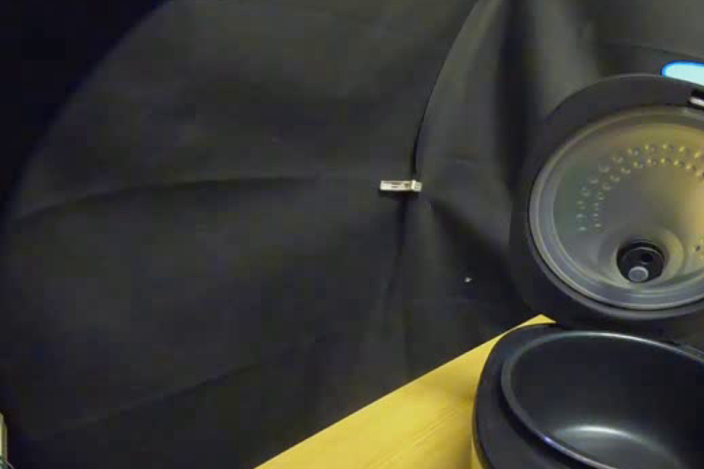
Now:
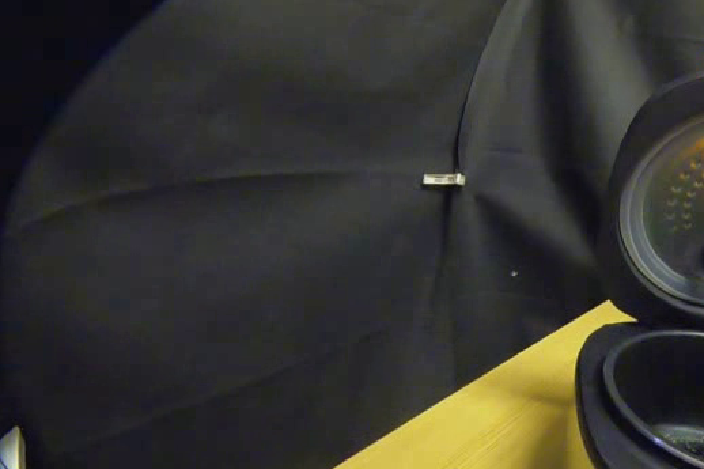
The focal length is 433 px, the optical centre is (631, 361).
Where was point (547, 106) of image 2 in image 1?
[503, 114]
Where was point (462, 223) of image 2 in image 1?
[418, 229]
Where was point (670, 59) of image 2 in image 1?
[626, 67]
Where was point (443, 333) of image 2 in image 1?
[397, 337]
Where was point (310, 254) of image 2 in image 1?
[269, 257]
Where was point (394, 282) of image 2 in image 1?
[349, 285]
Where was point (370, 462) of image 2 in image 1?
[305, 455]
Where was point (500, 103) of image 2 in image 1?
[459, 111]
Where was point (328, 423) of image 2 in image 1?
[283, 423]
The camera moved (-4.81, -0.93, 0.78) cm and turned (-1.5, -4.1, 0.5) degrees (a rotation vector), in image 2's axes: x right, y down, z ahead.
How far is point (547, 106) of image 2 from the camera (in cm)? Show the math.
Same point in image 1: (503, 114)
Lens distortion: too large to triangulate
Estimated depth ≈ 76.8 cm
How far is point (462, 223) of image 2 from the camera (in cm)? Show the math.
Same point in image 1: (418, 229)
Lens distortion: too large to triangulate
Estimated depth ≈ 85.5 cm
